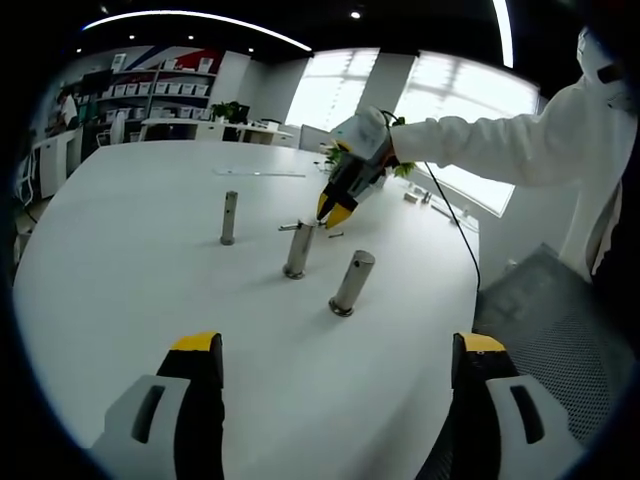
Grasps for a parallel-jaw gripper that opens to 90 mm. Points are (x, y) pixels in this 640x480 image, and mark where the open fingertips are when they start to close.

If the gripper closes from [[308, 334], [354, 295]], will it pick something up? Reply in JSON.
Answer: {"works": false, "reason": "finger_hits_object"}

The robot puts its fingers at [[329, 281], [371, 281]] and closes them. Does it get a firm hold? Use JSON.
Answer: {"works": true}

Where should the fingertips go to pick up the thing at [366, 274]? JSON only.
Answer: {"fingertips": [[336, 264], [370, 303]]}

